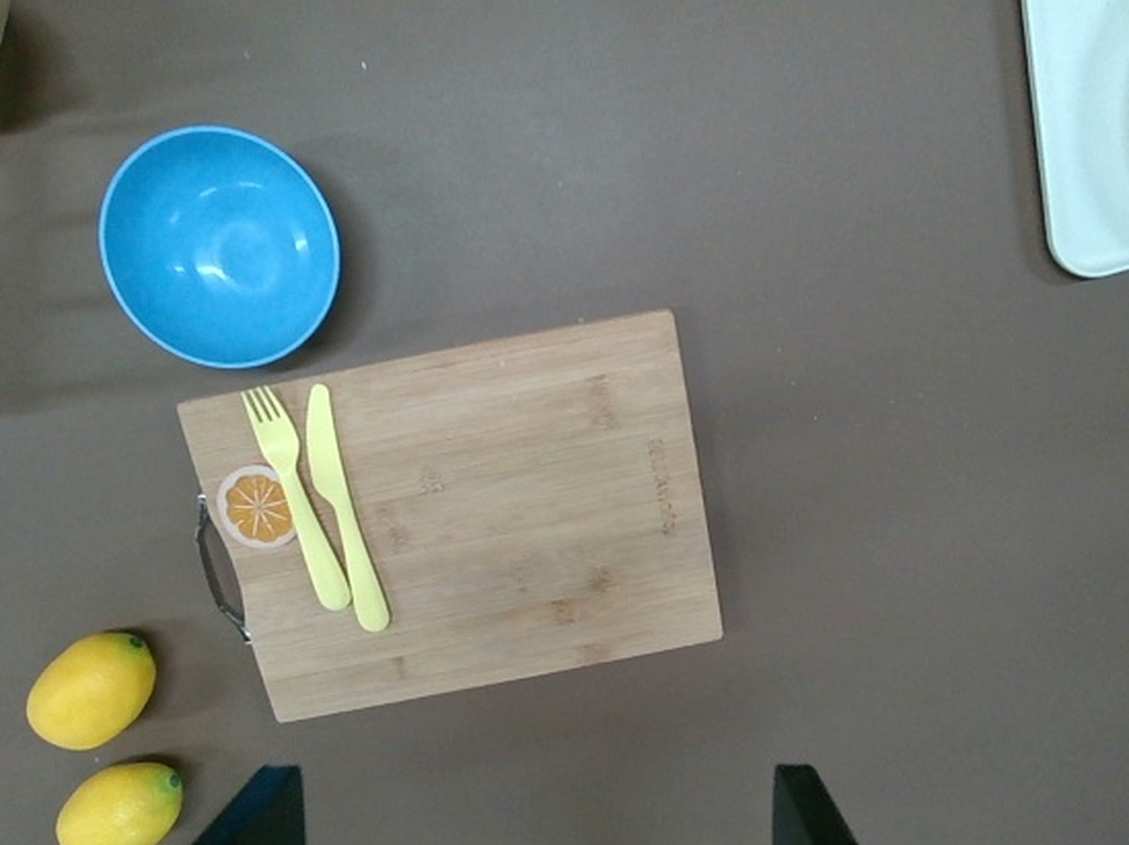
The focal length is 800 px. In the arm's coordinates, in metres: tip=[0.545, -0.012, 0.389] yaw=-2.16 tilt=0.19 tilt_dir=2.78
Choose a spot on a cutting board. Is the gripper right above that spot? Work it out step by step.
Cutting board: pixel (523, 471)
Where the gripper would land: (549, 422)
Offset right in the image ≈ -0.019 m
Offset up in the image ≈ -0.033 m
Image right, in the arm's axes = (cos(yaw), sin(yaw)) = (cos(-2.16), sin(-2.16)) = (-0.556, -0.831)
Image up, in the arm's axes = (-sin(yaw), cos(yaw)) = (0.831, -0.556)
Move = offset right · image right + offset up · image up = -0.019 · (-0.556, -0.831) + (-0.033) · (0.831, -0.556) = (-0.017, 0.034) m
Target = tip + move = (0.545, -0.012) + (-0.017, 0.034) = (0.528, 0.022) m
Length of the move = √((-0.017)² + 0.034²) = 0.038 m
Lined up (within 0.02 m)? 0.038 ≥ 0.02, so no
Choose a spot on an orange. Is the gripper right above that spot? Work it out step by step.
Orange: pixel (251, 502)
Where the gripper would land: (549, 422)
Offset right in the image ≈ -0.200 m
Offset up in the image ≈ -0.047 m
Image right, in the arm's axes = (cos(yaw), sin(yaw)) = (cos(-2.16), sin(-2.16)) = (-0.556, -0.831)
Image up, in the arm's axes = (-sin(yaw), cos(yaw)) = (0.831, -0.556)
Move = offset right · image right + offset up · image up = -0.200 · (-0.556, -0.831) + (-0.047) · (0.831, -0.556) = (0.072, 0.192) m
Target = tip + move = (0.545, -0.012) + (0.072, 0.192) = (0.617, 0.180) m
Length of the move = √(0.072² + 0.192²) = 0.205 m
Lined up (within 0.02 m)? 0.205 ≥ 0.02, so no
